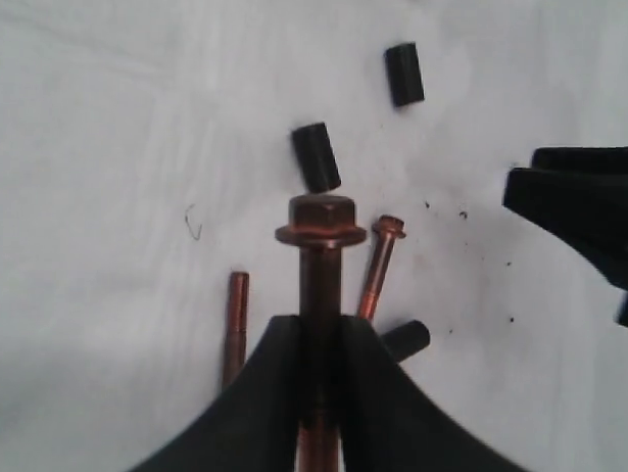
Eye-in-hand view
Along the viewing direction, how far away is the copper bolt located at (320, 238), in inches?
About 4.0 inches.

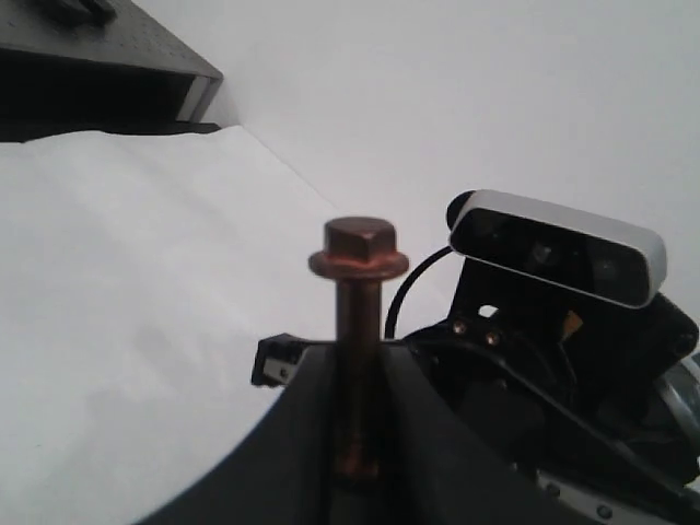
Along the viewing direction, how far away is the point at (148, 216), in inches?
About 19.4 inches.

